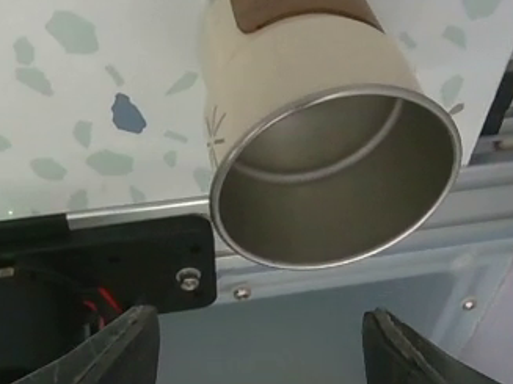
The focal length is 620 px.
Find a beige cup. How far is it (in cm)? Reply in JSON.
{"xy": [333, 155], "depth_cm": 23.4}
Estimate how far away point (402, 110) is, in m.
0.21
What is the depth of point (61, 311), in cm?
29.9
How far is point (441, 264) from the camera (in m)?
0.38
